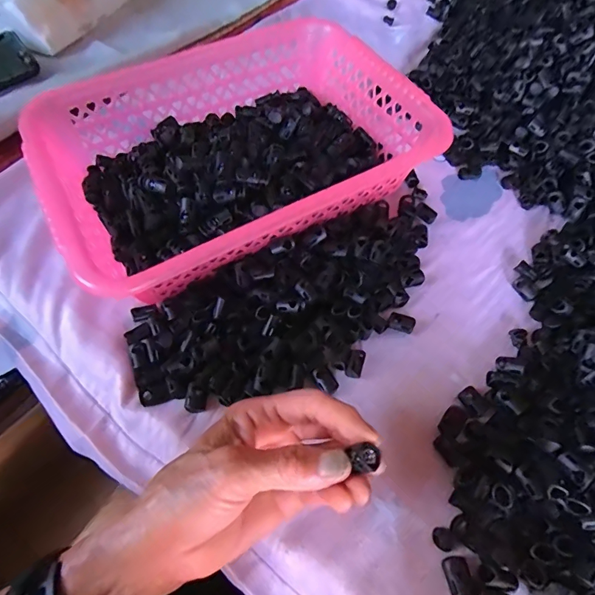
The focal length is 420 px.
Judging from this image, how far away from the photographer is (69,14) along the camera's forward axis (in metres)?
0.478

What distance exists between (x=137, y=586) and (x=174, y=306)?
7.13 inches

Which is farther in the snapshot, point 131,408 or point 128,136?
point 128,136

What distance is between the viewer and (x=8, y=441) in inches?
23.31

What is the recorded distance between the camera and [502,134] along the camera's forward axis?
1.379 ft

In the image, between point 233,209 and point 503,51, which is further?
point 503,51

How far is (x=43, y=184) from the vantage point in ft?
0.987

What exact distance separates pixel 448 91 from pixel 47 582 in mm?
527

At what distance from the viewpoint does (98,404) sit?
30.7 cm

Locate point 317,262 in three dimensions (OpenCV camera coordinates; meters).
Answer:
(0.015, -0.027, 0.324)

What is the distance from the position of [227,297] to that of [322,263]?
78mm

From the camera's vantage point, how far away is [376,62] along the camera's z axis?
0.376 meters

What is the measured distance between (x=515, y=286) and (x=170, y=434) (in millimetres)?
291

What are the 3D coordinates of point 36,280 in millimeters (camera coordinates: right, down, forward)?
(-218, -14, 345)

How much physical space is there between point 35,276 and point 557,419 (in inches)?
15.93

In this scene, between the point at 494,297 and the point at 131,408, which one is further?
the point at 494,297

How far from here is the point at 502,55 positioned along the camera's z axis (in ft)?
1.419

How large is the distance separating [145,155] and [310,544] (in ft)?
1.053

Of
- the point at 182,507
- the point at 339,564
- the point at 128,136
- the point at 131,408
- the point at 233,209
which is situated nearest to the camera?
the point at 182,507

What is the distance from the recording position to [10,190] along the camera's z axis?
1.248 feet

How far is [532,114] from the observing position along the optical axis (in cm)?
41.4

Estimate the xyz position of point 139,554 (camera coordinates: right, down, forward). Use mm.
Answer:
(-79, 128, 210)

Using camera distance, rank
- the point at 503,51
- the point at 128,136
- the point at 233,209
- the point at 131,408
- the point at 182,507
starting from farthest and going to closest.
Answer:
the point at 503,51
the point at 128,136
the point at 233,209
the point at 131,408
the point at 182,507
